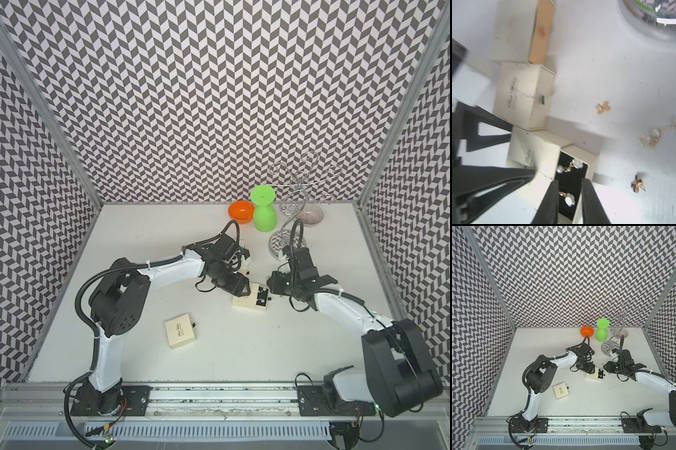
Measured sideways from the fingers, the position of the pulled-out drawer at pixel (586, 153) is 29 mm right.
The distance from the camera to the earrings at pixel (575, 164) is 151 mm.
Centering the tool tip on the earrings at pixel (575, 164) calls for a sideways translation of 16 mm right.
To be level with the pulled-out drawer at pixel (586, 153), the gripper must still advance 55 mm.
